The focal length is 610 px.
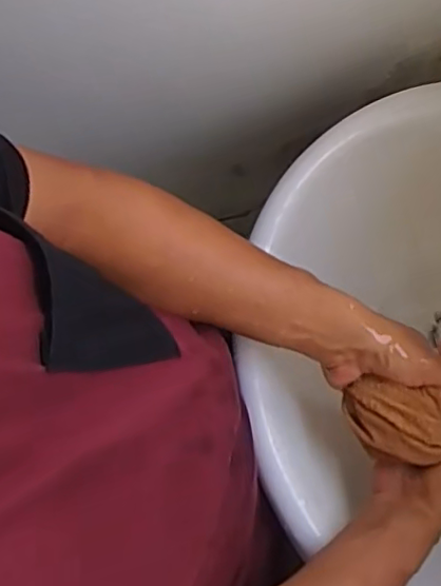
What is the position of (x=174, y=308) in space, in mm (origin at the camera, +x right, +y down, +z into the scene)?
(-29, 6, 453)

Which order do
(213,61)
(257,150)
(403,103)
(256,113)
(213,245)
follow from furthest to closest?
(257,150)
(256,113)
(213,61)
(403,103)
(213,245)

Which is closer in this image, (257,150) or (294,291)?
(294,291)

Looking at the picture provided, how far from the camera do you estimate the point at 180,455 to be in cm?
36.7

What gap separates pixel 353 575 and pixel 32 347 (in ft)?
0.955

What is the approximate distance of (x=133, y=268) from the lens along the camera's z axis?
42.8 cm

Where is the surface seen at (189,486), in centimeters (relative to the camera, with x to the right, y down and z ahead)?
(-1.2, 9.5, 36.5)

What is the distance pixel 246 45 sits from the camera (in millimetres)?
620

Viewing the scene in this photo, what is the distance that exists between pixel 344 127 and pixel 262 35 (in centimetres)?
14.0

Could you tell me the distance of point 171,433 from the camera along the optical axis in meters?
0.366

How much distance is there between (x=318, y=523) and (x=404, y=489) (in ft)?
0.258

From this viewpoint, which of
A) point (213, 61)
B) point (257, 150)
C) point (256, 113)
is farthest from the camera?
point (257, 150)

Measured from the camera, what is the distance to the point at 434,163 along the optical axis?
0.565 metres

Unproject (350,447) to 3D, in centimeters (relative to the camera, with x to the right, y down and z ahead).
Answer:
(12.2, 13.3, 58.8)

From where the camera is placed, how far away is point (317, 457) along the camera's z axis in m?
0.572

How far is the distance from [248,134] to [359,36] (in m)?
0.252

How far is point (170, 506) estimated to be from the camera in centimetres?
34.5

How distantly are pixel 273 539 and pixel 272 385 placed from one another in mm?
114

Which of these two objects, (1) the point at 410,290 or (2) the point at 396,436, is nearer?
(2) the point at 396,436

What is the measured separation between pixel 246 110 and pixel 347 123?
9.01 inches

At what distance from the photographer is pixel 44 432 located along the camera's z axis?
0.944 ft

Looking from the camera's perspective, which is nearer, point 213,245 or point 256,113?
point 213,245

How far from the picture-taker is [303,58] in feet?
2.154
